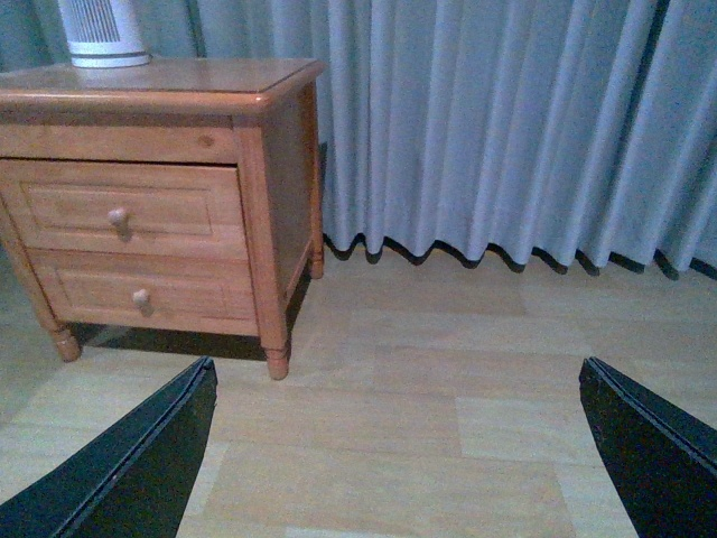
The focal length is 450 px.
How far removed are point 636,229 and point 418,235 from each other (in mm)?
505

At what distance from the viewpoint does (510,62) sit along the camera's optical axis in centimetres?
86.2

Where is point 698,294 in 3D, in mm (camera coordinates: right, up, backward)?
(839, -49, -1091)

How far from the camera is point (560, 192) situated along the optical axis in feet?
3.346

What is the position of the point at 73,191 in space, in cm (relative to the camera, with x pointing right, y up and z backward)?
(-41.6, 12.1, -64.5)

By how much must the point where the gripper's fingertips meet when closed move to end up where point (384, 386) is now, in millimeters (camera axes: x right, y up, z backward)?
(40, -185, -729)

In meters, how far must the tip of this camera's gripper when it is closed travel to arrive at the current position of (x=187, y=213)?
0.610

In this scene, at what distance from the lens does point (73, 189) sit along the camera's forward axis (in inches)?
25.34

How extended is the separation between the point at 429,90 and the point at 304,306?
545 mm

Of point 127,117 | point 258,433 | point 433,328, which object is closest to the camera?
point 127,117

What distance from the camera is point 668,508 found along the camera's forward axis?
3.02 inches

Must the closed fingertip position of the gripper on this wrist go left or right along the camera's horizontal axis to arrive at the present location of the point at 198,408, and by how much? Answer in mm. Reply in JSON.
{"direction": "left", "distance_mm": 41}

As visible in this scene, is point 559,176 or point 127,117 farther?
point 559,176

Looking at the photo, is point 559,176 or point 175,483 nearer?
point 175,483

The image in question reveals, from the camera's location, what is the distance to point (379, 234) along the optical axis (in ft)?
3.603

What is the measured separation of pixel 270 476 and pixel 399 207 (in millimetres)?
641

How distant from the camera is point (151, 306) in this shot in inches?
29.09

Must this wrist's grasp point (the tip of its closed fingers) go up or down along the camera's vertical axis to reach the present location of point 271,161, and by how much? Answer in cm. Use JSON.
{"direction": "up", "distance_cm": 18.3}

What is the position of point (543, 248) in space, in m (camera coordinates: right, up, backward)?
(0.463, 0.065, -1.114)

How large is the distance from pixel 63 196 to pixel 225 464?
468mm

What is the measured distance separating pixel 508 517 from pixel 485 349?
14.36 inches

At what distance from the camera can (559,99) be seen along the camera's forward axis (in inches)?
34.37

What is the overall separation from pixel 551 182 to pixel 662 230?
0.293 metres

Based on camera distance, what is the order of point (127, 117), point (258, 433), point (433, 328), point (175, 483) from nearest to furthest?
point (175, 483)
point (127, 117)
point (258, 433)
point (433, 328)

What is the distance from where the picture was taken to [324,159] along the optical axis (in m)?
1.019

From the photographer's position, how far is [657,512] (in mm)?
79
